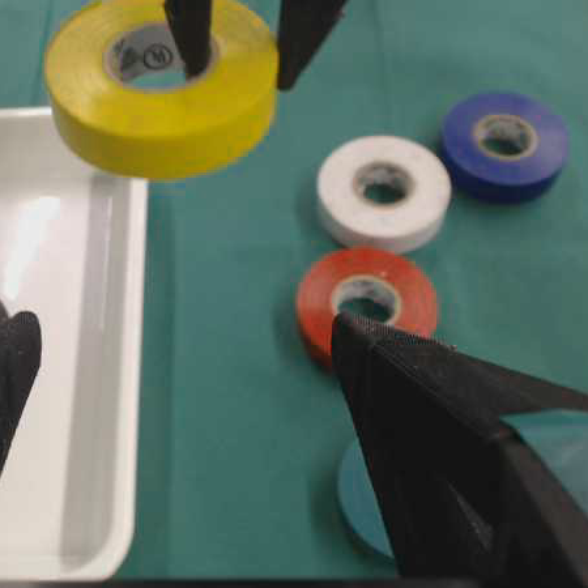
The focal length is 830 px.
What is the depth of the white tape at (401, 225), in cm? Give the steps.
Real size ≈ 7.5 cm
Edges: (318, 184), (449, 202)
Size in pixels = √((449 − 318)² + (202 − 184)²) = 132 px
Distance = focal length × real size ÷ size in pixels = 830 × 7.5 ÷ 132 = 47.2 cm
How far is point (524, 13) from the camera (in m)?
0.580
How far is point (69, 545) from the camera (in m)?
0.404
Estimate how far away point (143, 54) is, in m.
0.262
